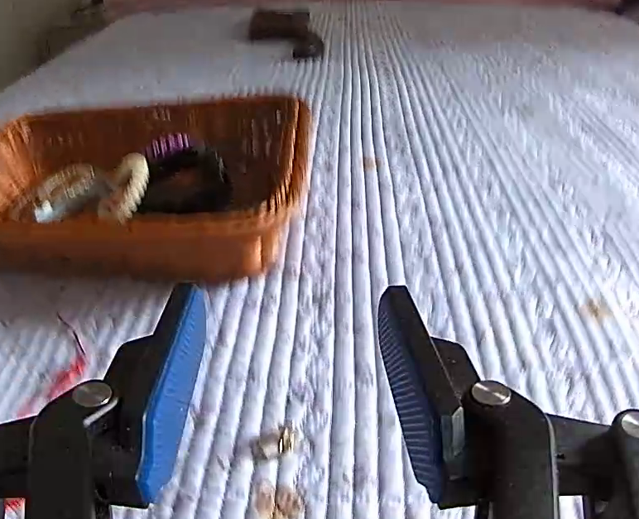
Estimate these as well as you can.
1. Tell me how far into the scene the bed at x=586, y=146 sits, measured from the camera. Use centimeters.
Around 44.0 centimeters.
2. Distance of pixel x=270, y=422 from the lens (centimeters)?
23.8 centimeters.
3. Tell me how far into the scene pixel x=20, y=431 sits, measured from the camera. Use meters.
It's roughly 0.072 meters from the lens.
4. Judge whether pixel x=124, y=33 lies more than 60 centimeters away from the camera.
yes
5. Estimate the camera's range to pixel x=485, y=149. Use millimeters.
Pixel x=485, y=149 sits about 444 millimeters away.
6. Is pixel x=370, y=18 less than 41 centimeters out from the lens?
no
